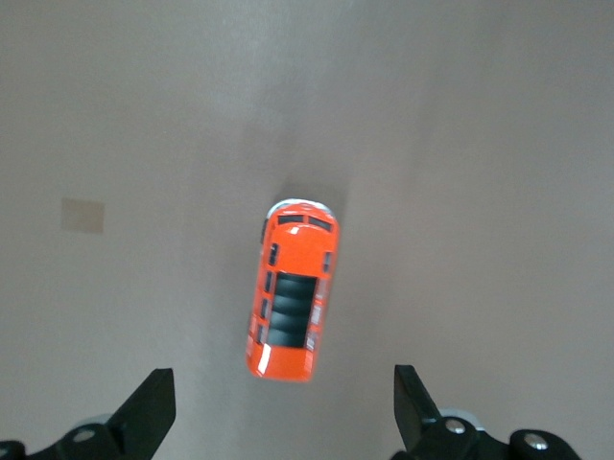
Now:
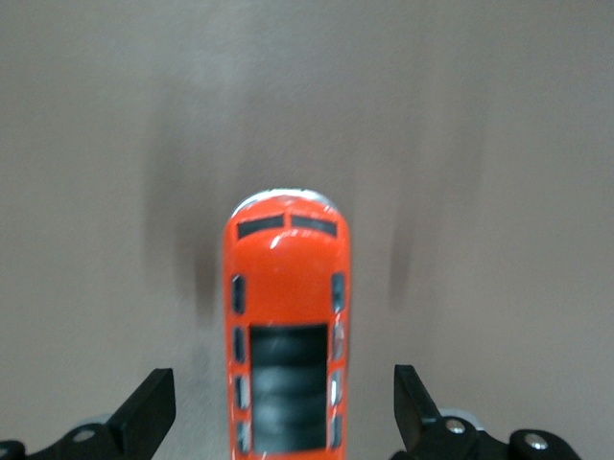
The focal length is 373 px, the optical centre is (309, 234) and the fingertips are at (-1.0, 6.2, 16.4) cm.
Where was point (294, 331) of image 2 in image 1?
[299, 278]
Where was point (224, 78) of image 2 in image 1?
[279, 126]
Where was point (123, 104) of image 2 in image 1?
[216, 132]
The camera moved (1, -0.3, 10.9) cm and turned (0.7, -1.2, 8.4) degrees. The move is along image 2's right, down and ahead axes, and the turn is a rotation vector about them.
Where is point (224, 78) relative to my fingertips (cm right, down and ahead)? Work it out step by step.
Match in image 1: (279, 126)
Lens distortion: small
Without the rotation = (279, 126) rotated by (-0.7, 1.2, -8.4) degrees = (272, 136)
Parallax in y = 136 - 78 = 58 px
Pixels from centre = 136 - 234 = -98 px
Depth = (focal length * move down - pixels from centre * move ahead) / parallax = (373 * (-0.3) - (-98) * 10.9) / 58 = (-111.9 - (-1068.2)) / 58 = 956.3 / 58 = 16.5 cm
Right of the camera = (x - centre x) * depth / focal length = (224 - 309) * 16.5 / 373 = -3.8 cm
Down from the camera = (y - centre y) * depth / focal length = (78 - 234) * 16.5 / 373 = -6.9 cm
From the fingertips = (right, down, depth) - fingertips = (-3.8, -6.9, 16.5) - (-1.0, 6.2, 16.4) = (-2.8, -13.1, 0.1) cm
Is that point where the fingertips would close? no
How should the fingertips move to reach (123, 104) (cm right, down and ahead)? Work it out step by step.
Match in image 1: (216, 132)
Lens distortion: small
Without the rotation = (216, 132) rotated by (-0.7, 1.2, -8.4) degrees = (211, 151)
Parallax in x = 211 - 123 = 88 px
Pixels from centre = 211 - 309 = -98 px
Depth = (focal length * move right - pixels from centre * move ahead) / parallax = (373 * 1 - (-98) * 10.9) / 88 = (373 - (-1068.2)) / 88 = 1441.2 / 88 = 16.4 cm
Right of the camera = (x - centre x) * depth / focal length = (123 - 309) * 16.4 / 373 = -8.2 cm
Down from the camera = (y - centre y) * depth / focal length = (104 - 234) * 16.4 / 373 = -5.7 cm
From the fingertips = (right, down, depth) - fingertips = (-8.2, -5.7, 16.4) - (-1.0, 6.2, 16.4) = (-7.2, -11.9, 0.0) cm
Is that point where the fingertips would close? no
